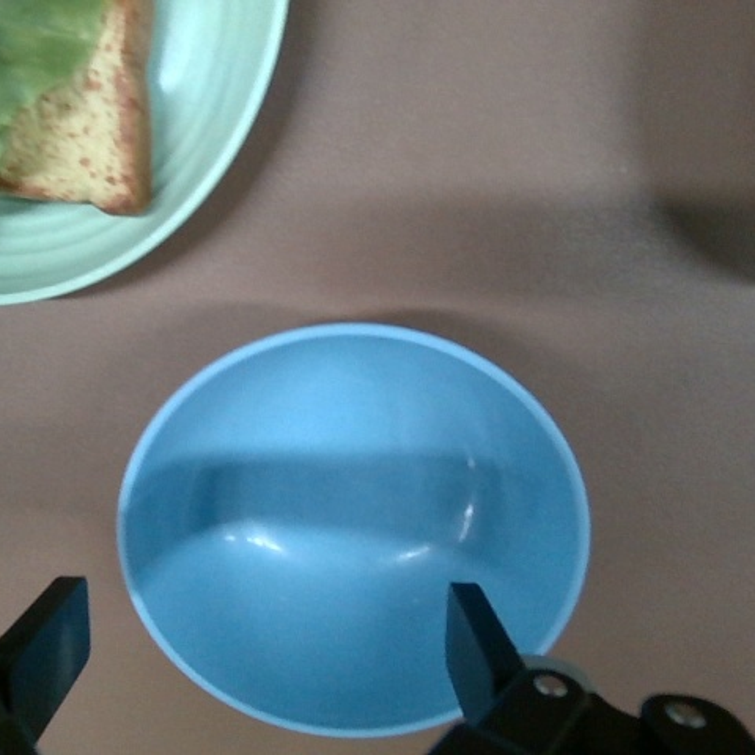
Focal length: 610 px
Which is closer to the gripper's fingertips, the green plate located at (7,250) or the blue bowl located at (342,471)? blue bowl
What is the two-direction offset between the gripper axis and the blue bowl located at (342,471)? right: 2.3 cm, up: 2.5 cm
